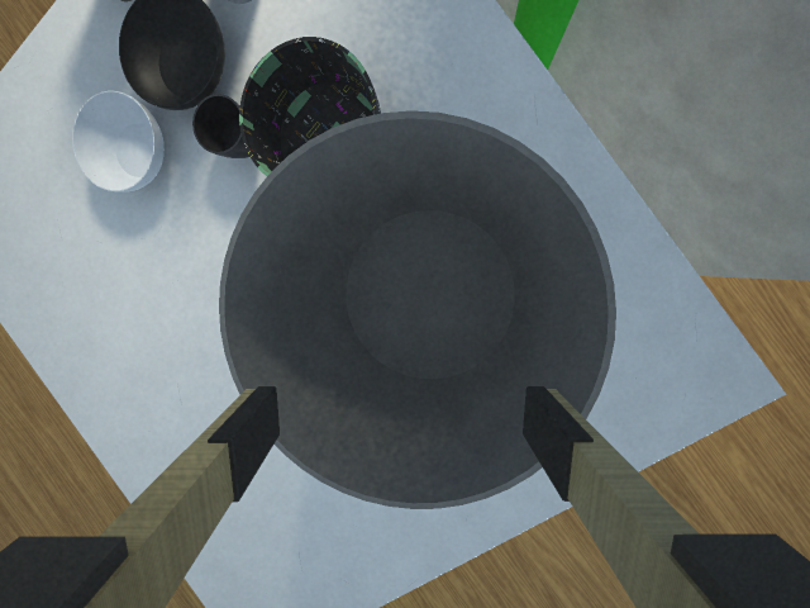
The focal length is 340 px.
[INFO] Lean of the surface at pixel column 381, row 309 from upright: 90 degrees
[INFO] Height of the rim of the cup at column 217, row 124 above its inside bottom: 31mm
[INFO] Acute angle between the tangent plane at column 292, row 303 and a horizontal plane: 83 degrees
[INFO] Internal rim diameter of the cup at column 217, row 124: 47mm
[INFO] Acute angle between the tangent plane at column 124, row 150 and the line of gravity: 90 degrees
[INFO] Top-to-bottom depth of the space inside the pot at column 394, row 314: 147mm
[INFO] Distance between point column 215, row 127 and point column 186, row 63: 72mm
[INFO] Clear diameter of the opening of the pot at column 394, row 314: 200mm
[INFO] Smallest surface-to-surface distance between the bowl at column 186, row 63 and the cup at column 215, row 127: 11mm
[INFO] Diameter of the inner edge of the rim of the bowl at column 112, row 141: 90mm
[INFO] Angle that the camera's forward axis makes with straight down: 11 degrees
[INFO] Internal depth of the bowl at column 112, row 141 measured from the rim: 26mm
